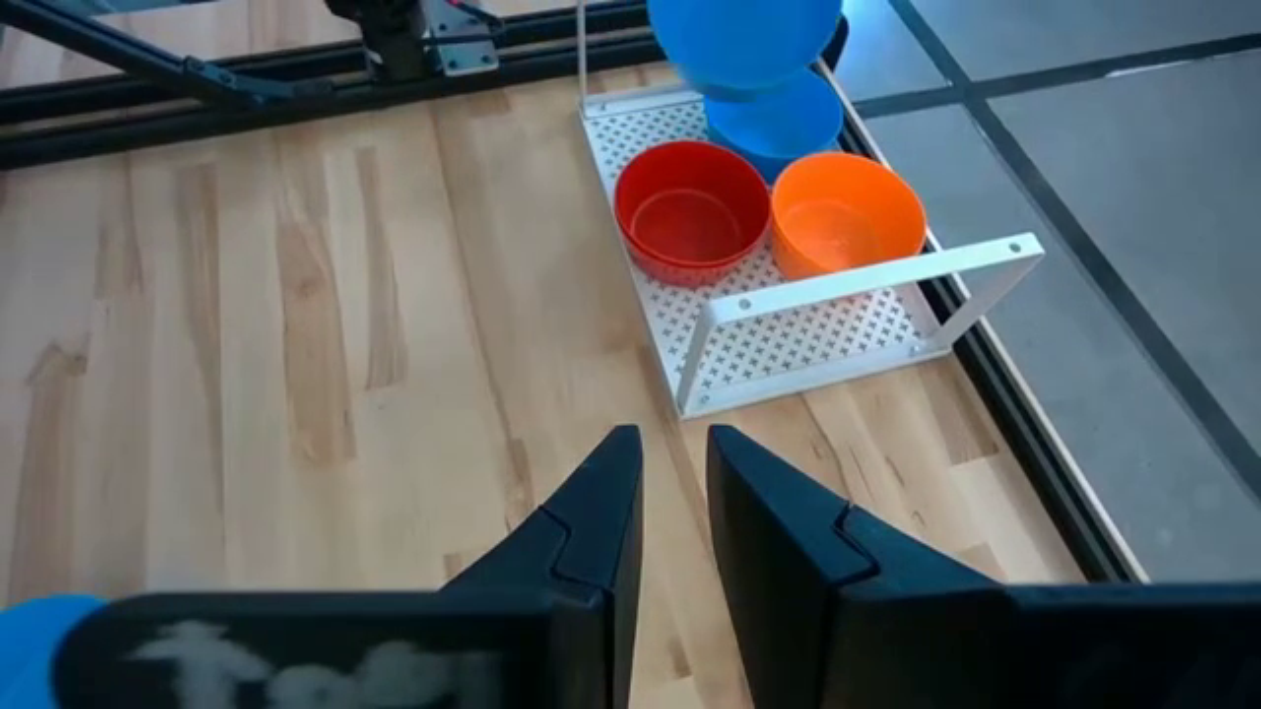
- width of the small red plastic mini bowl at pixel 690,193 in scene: 0.12 metres
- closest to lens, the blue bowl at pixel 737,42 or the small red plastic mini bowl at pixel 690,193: the blue bowl
